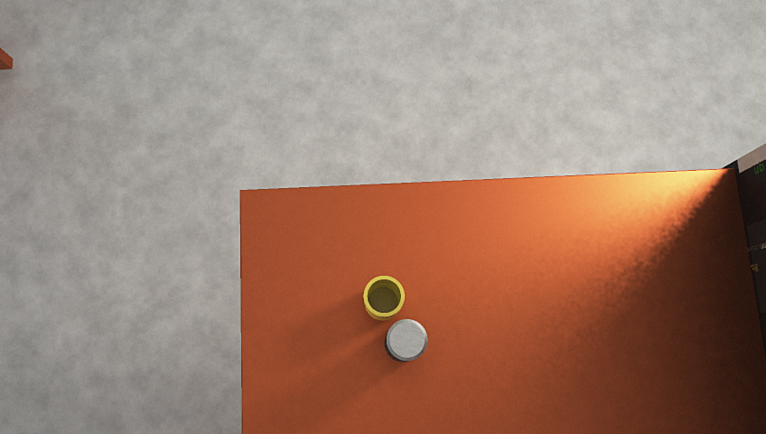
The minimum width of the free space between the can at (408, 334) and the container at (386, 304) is 1.3 centimeters.
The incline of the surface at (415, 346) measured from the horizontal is 0 degrees.
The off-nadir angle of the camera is 12 degrees.
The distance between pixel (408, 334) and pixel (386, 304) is 14.3 centimeters.
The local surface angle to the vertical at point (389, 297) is 89 degrees.
